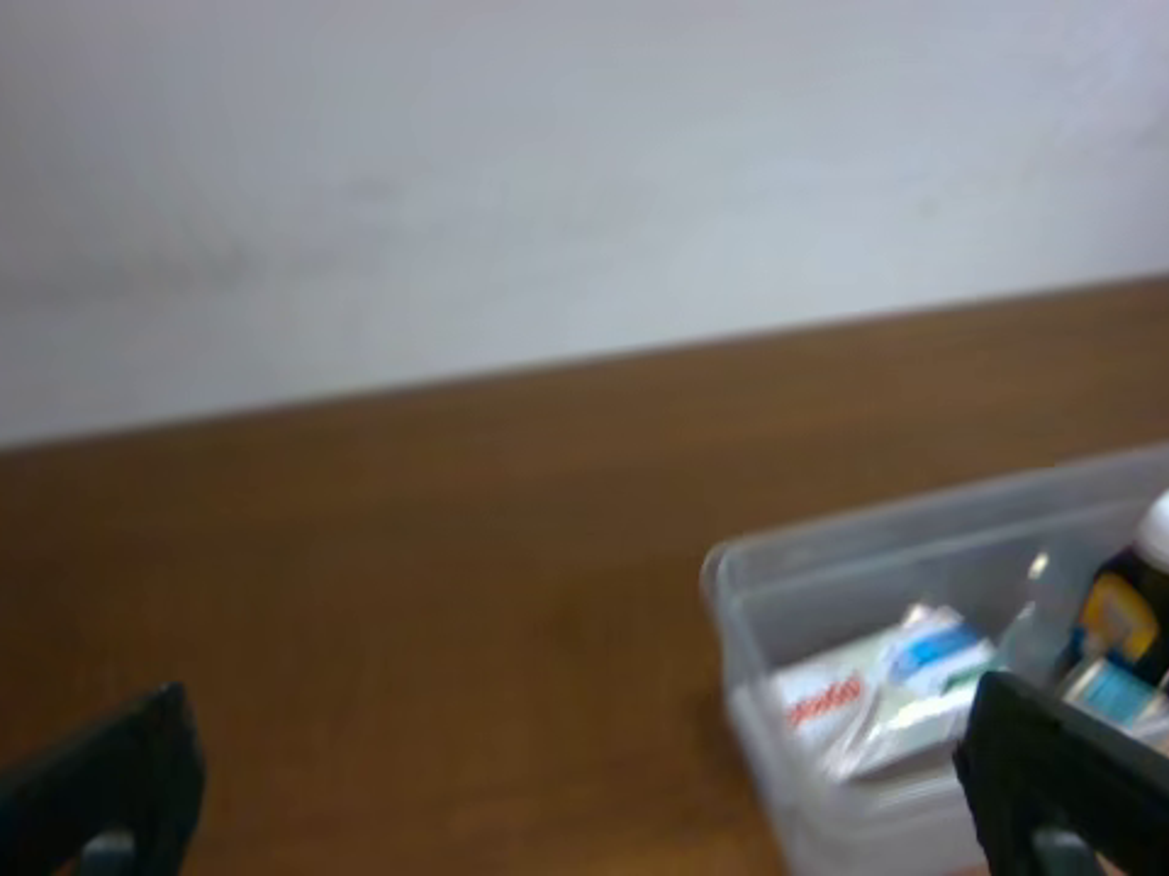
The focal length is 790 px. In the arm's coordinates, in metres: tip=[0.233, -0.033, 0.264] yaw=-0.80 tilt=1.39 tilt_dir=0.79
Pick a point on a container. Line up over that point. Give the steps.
Container: at (812, 585)
Going straight down, the gripper lands: below the picture
Gap right in the picture ~ 0.096 m
Gap up in the picture ~ 0.215 m
Picture right, in the arm's axes = (cos(yaw), sin(yaw)) = (cos(-0.80), sin(-0.80)) = (0.697, -0.717)
Picture up, in the arm's axes = (-sin(yaw), cos(yaw)) = (0.717, 0.697)
Move = gap right * picture right + gap up * picture up = 0.096 * (0.697, -0.717) + 0.215 * (0.717, 0.697) = (0.221, 0.081) m
Goal = tip + move = (0.233, -0.033) + (0.221, 0.081) = (0.454, 0.048) m
Length of the move = sqrt(0.221**2 + 0.081**2) = 0.235 m
Already lined up (within 0.02 m)? 0.235 >= 0.02, so no
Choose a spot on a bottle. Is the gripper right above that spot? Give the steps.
Bottle: at (1140, 633)
Going straight down, the gripper lands: below the picture
Gap right in the picture ~ 0.242 m
Gap up in the picture ~ 0.183 m
Picture right, in the arm's axes = (cos(yaw), sin(yaw)) = (cos(-0.80), sin(-0.80)) = (0.697, -0.717)
Picture up, in the arm's axes = (-sin(yaw), cos(yaw)) = (0.717, 0.697)
Move = gap right * picture right + gap up * picture up = 0.242 * (0.697, -0.717) + 0.183 * (0.717, 0.697) = (0.300, -0.046) m
Goal = tip + move = (0.233, -0.033) + (0.300, -0.046) = (0.533, -0.079) m
Length of the move = sqrt(0.300**2 + (-0.046)**2) = 0.304 m
Lined up (within 0.02 m)? 0.304 >= 0.02, so no
